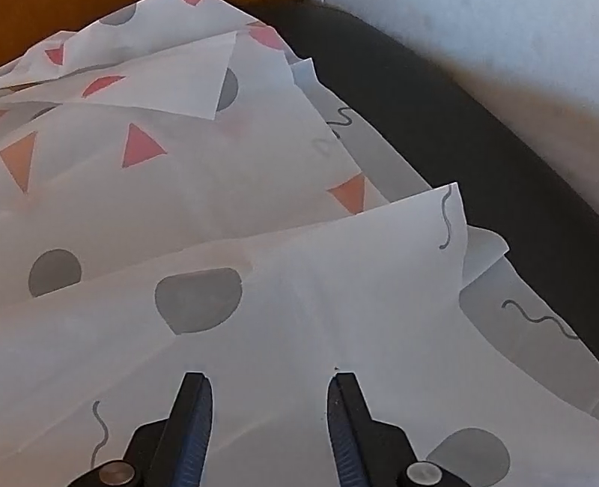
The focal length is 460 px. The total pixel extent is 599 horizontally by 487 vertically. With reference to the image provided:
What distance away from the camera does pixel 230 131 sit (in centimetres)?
25.2

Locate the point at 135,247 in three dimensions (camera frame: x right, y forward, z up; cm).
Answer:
(-8.2, 22.0, -0.2)

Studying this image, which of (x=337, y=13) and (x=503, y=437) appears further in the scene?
(x=337, y=13)

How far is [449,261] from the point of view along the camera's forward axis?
18.6cm

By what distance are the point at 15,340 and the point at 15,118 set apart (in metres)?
0.168

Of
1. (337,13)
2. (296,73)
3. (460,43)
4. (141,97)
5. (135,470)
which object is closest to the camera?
(135,470)

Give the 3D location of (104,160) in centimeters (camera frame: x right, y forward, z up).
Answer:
(-10.7, 23.5, 4.6)

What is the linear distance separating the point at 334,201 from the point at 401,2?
8.03 inches

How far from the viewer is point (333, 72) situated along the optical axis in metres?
0.297

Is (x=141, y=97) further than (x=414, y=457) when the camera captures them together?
Yes

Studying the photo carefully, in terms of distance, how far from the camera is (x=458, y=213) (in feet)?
0.613

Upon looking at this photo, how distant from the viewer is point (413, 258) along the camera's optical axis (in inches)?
6.71

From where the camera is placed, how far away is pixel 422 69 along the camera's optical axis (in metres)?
0.309

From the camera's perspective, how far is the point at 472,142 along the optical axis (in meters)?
0.268

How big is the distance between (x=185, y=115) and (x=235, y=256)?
0.410ft

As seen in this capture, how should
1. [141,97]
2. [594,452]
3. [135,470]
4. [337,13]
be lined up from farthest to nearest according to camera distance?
[337,13] → [141,97] → [594,452] → [135,470]

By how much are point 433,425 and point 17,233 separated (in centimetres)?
22.4

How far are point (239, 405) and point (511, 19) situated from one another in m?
0.278

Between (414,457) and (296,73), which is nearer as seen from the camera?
(414,457)

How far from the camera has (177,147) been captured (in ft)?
0.797

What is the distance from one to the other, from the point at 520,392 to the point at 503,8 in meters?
0.233

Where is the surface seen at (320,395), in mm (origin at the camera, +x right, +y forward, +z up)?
(8, 160, -55)

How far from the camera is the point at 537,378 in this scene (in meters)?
0.186
